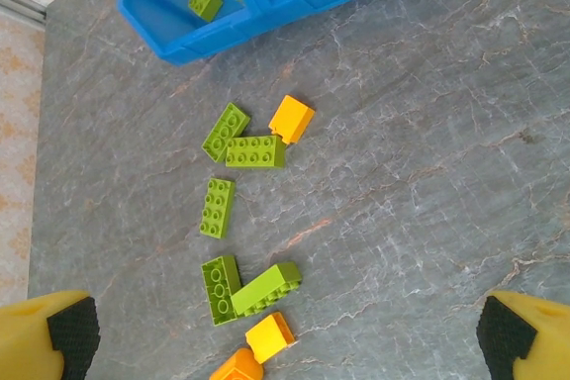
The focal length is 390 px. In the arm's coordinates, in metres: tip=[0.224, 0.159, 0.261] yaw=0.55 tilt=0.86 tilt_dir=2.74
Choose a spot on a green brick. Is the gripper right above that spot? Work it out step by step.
Green brick: pixel (283, 277)
Going straight down, the gripper lands at: (469, 263)
Error right in the picture ≈ -0.149 m
Error up in the picture ≈ -0.014 m
Picture right, in the arm's axes = (cos(yaw), sin(yaw)) = (cos(0.55), sin(0.55)) = (0.853, 0.523)
Picture up, in the arm's axes = (-sin(yaw), cos(yaw)) = (-0.523, 0.853)
Move = error right × picture right + error up × picture up = -0.149 × (0.853, 0.523) + (-0.014) × (-0.523, 0.853) = (-0.120, -0.090) m
Target = tip + move = (0.224, 0.159) + (-0.120, -0.090) = (0.104, 0.069) m
Distance to move = √((-0.120)² + (-0.090)²) = 0.150 m
Lined up (within 0.02 m)? 0.150 ≥ 0.02, so no
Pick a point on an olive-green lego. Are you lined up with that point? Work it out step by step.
Olive-green lego: pixel (247, 151)
Going straight down, the gripper lands at: (469, 263)
Error right in the picture ≈ -0.200 m
Error up in the picture ≈ 0.111 m
Picture right, in the arm's axes = (cos(yaw), sin(yaw)) = (cos(0.55), sin(0.55)) = (0.853, 0.523)
Picture up, in the arm's axes = (-sin(yaw), cos(yaw)) = (-0.523, 0.853)
Move = error right × picture right + error up × picture up = -0.200 × (0.853, 0.523) + 0.111 × (-0.523, 0.853) = (-0.229, -0.010) m
Target = tip + move = (0.224, 0.159) + (-0.229, -0.010) = (-0.005, 0.149) m
Distance to move = √((-0.229)² + (-0.010)²) = 0.229 m
Lined up (within 0.02 m)? 0.229 ≥ 0.02, so no
